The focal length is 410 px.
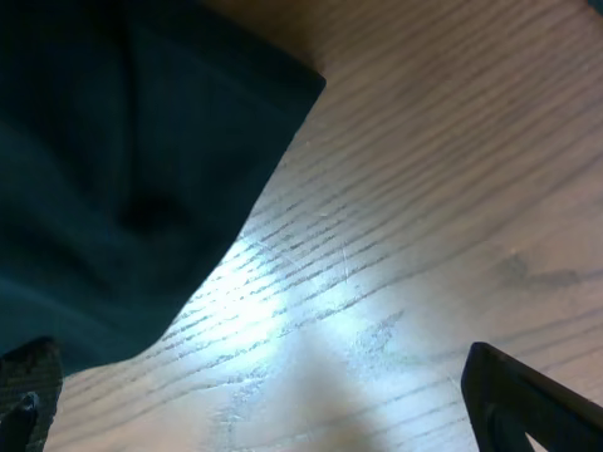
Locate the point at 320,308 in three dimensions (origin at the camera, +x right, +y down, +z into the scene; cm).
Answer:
(0.8, 3.7, 18.8)

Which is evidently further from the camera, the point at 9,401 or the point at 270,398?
the point at 270,398

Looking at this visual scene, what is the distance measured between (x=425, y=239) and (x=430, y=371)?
0.08 metres

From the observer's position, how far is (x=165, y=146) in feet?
0.46

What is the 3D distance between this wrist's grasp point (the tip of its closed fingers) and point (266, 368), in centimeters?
10.9

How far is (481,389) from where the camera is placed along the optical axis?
0.301ft

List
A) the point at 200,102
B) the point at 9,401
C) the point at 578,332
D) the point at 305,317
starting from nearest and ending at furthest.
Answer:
1. the point at 9,401
2. the point at 200,102
3. the point at 305,317
4. the point at 578,332

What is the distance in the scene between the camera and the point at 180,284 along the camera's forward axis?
0.17 meters

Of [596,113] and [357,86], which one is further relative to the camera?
[596,113]

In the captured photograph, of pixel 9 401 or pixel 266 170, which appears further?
pixel 266 170

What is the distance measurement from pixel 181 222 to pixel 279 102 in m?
0.06

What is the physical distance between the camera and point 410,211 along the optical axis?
0.17 meters

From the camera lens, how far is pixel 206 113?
13.9 centimetres

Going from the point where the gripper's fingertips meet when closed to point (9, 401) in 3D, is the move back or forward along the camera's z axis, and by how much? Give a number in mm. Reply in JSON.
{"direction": "back", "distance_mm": 24}

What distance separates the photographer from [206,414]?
0.20 m

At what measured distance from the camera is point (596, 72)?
0.538ft

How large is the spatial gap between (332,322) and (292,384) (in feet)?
0.14

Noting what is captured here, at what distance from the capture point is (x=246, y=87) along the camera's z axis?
13.6 centimetres

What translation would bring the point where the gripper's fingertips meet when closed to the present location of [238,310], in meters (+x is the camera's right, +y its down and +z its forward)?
(-0.019, 0.003, 0.086)

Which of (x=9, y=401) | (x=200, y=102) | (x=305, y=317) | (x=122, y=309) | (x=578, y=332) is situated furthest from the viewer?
(x=578, y=332)

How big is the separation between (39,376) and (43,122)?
0.292 feet

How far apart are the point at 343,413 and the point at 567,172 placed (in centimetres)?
15.6

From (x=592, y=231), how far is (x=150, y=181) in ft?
0.64

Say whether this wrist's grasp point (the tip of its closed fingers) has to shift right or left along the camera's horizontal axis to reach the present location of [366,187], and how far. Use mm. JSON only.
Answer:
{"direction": "right", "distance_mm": 35}

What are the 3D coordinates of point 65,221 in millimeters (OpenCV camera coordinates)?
(-89, -2, 145)

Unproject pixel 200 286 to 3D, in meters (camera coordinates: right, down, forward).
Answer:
(-0.043, 0.026, 0.168)

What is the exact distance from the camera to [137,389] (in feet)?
0.62
